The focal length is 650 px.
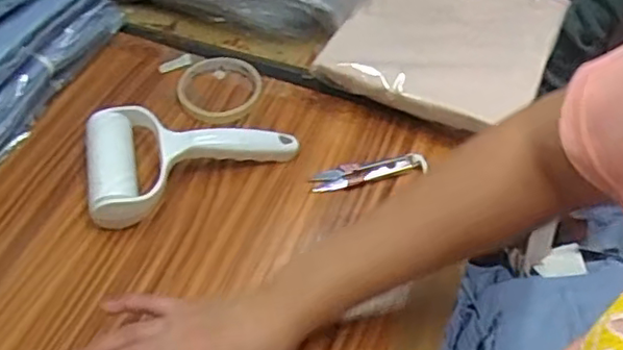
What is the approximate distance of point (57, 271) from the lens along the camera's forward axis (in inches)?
20.99

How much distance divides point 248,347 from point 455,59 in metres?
0.396

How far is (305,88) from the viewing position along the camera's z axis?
0.690 m

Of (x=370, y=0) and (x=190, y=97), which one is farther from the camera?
(x=370, y=0)

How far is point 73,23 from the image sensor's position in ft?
2.098

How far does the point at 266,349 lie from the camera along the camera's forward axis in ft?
1.479

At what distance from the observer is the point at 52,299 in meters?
0.515

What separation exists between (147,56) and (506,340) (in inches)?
22.95

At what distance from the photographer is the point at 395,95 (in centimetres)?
61.5

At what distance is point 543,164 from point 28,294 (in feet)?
1.314

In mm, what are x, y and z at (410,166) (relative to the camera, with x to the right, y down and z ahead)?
(92, -8, 610)

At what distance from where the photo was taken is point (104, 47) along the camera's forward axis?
2.232 ft

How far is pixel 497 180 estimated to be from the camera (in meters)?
0.425

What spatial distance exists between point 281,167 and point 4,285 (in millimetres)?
258

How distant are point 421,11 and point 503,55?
0.102 metres

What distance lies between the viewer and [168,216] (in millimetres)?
568

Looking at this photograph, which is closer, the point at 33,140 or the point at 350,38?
the point at 33,140

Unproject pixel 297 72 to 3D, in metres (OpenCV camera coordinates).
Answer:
(-0.015, -0.110, 0.695)

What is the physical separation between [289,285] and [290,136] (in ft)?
0.613

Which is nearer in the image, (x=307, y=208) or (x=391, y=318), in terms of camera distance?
(x=391, y=318)

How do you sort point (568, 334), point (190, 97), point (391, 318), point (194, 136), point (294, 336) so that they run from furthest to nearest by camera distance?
point (568, 334)
point (190, 97)
point (194, 136)
point (391, 318)
point (294, 336)

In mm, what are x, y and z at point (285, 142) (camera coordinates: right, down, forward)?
(-24, -31, 612)

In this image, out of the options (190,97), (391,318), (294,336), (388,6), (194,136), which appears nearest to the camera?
(294,336)
